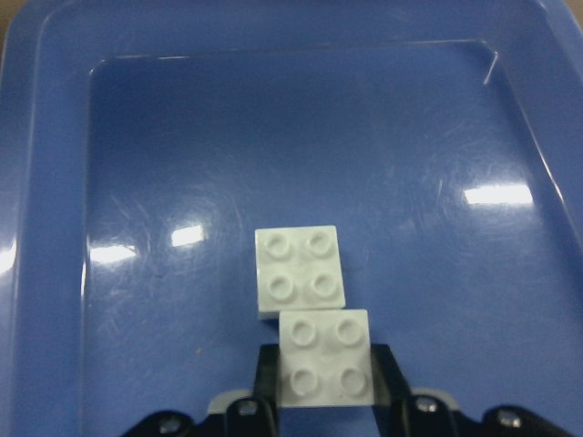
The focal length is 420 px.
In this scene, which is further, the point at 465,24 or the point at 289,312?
the point at 465,24

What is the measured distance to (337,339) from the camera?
5.91 inches

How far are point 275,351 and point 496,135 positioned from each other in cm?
15.6

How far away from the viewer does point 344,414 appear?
159 mm

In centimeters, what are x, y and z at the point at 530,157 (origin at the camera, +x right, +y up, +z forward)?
(11.9, 3.0, 21.2)

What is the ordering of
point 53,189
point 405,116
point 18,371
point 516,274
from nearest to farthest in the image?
point 18,371, point 53,189, point 516,274, point 405,116

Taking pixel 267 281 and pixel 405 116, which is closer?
pixel 267 281

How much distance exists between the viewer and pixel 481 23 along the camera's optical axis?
0.233 metres

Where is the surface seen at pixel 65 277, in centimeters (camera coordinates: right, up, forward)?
(-8.7, -2.2, 16.1)

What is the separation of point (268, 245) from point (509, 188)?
0.124 m

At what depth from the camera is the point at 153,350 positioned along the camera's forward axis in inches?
6.37

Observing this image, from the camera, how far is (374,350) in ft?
0.491

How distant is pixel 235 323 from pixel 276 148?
8.3 centimetres

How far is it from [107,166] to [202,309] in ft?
0.257

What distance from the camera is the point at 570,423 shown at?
0.542 ft

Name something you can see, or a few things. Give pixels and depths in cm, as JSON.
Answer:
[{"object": "blue tray", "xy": [56, 228], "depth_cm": 16.1}]

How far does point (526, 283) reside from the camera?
18.6 centimetres

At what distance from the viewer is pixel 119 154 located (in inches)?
7.58
